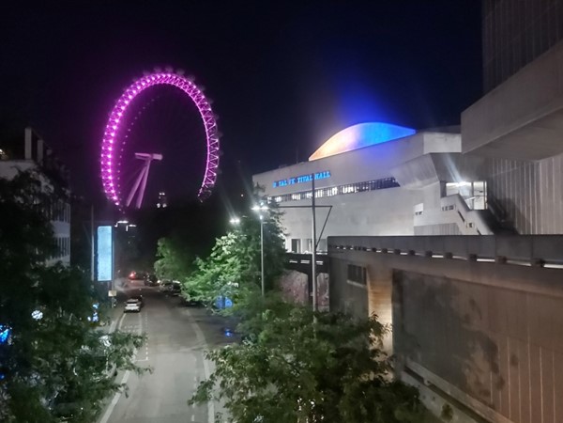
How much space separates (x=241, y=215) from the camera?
40.2 m

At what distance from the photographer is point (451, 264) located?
48.8 feet

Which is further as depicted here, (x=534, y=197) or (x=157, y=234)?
(x=157, y=234)

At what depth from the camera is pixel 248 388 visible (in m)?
10.4

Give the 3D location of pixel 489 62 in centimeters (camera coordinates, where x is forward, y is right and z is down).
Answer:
(2941, 1025, -733)

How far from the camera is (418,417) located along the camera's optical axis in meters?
9.26

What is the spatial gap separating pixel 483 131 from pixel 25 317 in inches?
716

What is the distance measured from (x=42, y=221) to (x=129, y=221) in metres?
69.4

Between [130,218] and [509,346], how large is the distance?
7182 cm

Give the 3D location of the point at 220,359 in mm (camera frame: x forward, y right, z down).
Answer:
(11562, -1174, 2866)

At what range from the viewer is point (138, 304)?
154ft

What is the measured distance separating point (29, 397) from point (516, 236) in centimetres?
904

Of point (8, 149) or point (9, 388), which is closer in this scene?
point (9, 388)

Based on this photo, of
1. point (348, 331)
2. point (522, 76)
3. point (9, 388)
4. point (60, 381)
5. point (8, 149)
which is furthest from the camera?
point (8, 149)

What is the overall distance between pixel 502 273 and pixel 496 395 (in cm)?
255

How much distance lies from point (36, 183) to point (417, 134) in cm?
4434

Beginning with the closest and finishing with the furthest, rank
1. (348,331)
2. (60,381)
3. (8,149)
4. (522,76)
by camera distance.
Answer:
(60,381), (348,331), (522,76), (8,149)

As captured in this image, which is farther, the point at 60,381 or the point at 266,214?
the point at 266,214

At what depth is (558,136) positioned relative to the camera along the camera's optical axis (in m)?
18.8

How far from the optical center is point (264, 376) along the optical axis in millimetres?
10414

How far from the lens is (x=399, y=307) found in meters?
20.2

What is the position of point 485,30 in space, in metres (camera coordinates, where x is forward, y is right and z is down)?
(29.72, 10.17, -9.00)

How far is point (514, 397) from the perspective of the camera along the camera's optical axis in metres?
11.6
